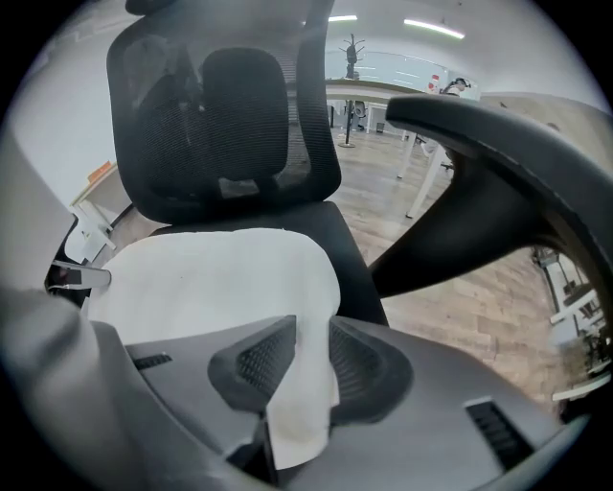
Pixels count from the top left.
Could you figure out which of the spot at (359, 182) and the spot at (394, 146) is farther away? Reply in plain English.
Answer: My answer is the spot at (394, 146).
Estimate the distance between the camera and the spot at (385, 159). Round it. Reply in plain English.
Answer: I'd say 166 cm.
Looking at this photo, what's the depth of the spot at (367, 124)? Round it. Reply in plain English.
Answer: About 317 cm from the camera.
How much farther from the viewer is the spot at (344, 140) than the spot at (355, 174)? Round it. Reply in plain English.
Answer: by 90 cm
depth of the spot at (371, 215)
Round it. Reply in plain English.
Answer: Maybe 94 cm.
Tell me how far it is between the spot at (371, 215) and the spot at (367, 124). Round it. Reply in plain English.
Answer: My estimate is 405 cm.
